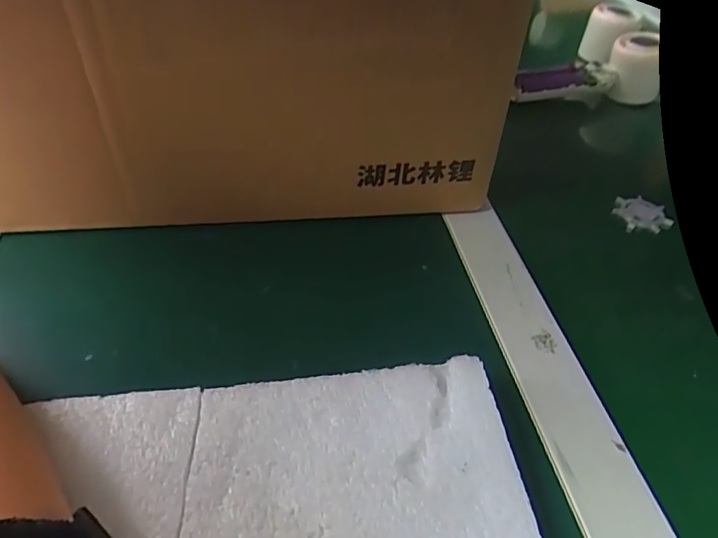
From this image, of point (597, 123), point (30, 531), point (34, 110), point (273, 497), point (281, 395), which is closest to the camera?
point (30, 531)

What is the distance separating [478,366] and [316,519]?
0.344 ft

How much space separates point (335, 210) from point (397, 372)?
5.52 inches

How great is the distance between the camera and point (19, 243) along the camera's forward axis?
1.097 feet

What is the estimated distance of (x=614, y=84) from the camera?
54.6 cm

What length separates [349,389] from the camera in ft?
0.85

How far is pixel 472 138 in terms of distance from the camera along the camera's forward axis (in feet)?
1.10

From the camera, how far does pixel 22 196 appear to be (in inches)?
12.61

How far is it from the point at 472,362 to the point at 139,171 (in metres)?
0.23

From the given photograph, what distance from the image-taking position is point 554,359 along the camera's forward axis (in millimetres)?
296

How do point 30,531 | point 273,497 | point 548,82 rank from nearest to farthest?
point 30,531
point 273,497
point 548,82

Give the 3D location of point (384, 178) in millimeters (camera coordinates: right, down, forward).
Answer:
(17, -60, 348)

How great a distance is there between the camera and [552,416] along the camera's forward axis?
0.881 feet

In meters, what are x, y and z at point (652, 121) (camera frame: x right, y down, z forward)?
(0.325, -0.163, 0.579)

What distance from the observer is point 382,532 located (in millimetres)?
212

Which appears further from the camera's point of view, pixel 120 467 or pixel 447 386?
pixel 447 386

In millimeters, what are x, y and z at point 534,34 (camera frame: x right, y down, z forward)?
(387, -517, 1154)

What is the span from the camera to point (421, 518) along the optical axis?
0.22 m

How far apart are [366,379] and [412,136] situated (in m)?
0.15

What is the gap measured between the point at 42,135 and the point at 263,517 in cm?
24.3

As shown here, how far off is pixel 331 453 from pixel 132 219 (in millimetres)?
213

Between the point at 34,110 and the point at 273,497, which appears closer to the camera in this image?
the point at 273,497
